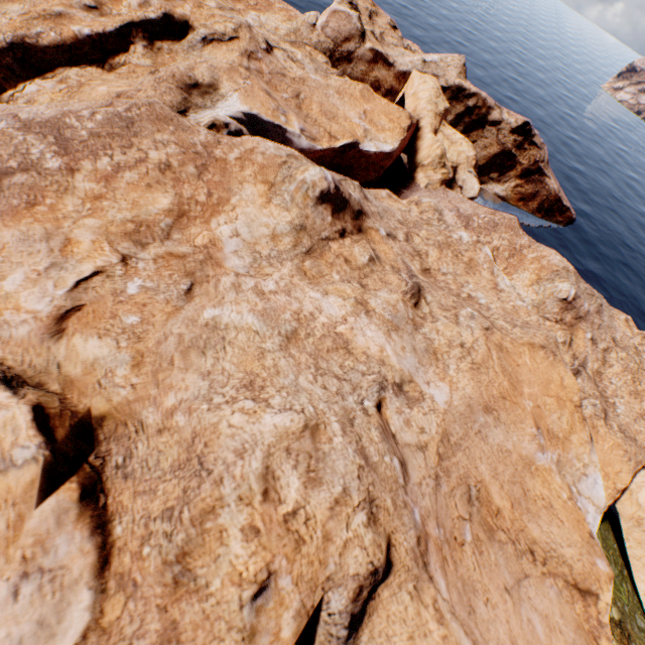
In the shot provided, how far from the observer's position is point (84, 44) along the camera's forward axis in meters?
23.4

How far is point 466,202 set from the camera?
119 ft

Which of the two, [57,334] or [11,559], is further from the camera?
[57,334]

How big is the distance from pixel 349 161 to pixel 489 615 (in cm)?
3368

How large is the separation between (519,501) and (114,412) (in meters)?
18.4

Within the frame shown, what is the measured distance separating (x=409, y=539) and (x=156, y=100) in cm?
2644

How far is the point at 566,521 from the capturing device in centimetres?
1548

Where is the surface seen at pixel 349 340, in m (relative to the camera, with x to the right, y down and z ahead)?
(1.36, 0.90, 16.45)

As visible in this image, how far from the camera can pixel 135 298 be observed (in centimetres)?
1470

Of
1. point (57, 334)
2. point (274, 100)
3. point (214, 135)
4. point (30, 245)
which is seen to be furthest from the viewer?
point (274, 100)

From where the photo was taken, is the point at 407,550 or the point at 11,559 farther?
the point at 407,550

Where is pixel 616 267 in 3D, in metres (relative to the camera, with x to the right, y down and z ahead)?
(52.01, -9.72, 57.09)

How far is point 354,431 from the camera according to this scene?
1283cm

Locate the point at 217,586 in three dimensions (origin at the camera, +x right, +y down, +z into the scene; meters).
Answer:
(-3.04, 7.62, 9.32)

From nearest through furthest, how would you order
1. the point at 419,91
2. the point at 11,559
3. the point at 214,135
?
the point at 11,559
the point at 214,135
the point at 419,91

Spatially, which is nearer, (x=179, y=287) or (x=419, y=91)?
(x=179, y=287)

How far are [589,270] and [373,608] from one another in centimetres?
6213

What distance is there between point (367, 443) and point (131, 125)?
2088 cm

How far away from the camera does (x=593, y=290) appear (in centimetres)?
3416

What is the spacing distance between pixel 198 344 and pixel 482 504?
15108mm

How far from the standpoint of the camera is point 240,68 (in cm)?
2583

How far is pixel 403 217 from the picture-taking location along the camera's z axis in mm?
28156

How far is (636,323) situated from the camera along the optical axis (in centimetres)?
4972
